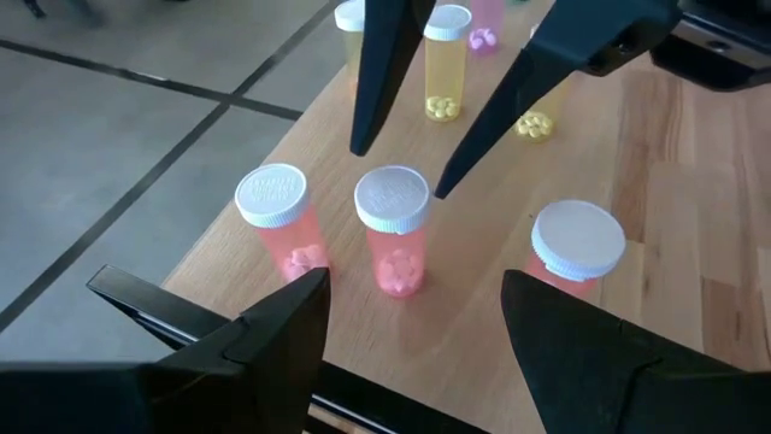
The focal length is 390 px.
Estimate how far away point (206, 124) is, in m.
1.885
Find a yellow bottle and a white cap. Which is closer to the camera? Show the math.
Yellow bottle: pixel (446, 31), depth ≈ 20.6 cm
White cap: pixel (392, 193), depth ≈ 13.8 cm
Depths: 13.8 < 20.6
Closer: white cap
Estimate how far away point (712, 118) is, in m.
0.444
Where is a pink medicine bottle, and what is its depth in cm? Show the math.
Position in the image: (271, 192)
Opposite edges: (257, 231), (312, 208)
Span in pixels = sqrt((312 - 257)^2 + (231 - 208)^2) = 60 px
Physical span ≈ 2.3 cm
Distance from the camera = focal length * physical span / span in pixels = 390 * 2.3 / 60 = 14.9 cm
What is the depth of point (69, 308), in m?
1.325
